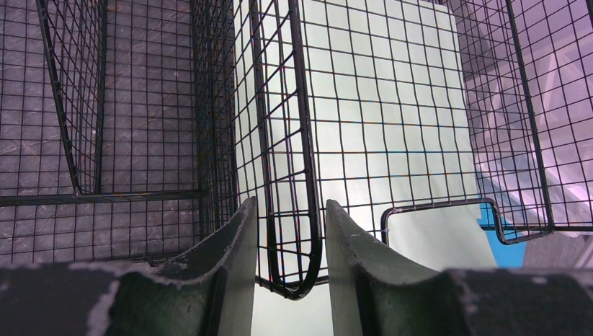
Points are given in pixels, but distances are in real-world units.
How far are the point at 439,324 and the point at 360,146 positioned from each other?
1.283ft

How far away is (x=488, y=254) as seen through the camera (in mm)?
486

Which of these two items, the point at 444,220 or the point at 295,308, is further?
the point at 444,220

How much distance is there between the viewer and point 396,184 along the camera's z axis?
0.434m

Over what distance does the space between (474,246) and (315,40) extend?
391mm

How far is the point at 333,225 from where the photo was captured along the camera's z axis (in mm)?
111

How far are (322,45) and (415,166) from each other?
21.7 cm

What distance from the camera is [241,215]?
0.121 m

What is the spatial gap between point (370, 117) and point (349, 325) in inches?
15.01

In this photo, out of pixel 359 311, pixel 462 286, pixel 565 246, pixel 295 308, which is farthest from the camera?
pixel 565 246

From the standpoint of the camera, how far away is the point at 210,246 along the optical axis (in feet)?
0.295

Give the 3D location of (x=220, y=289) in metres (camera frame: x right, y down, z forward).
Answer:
(-0.016, 0.025, 0.065)

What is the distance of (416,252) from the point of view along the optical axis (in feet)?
1.415

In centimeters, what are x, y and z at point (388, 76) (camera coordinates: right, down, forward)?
(13.7, -13.5, 46.0)

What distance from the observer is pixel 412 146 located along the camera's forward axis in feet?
1.504

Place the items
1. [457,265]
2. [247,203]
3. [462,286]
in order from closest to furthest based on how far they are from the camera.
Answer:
1. [462,286]
2. [247,203]
3. [457,265]

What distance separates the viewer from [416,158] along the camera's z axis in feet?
1.503

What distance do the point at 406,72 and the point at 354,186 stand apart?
207 mm

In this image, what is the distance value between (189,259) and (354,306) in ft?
0.143

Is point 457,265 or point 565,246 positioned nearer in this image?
point 457,265

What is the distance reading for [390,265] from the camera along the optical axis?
7.4 centimetres

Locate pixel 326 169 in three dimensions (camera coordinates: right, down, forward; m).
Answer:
(0.037, 0.002, 0.392)

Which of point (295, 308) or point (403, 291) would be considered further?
point (295, 308)
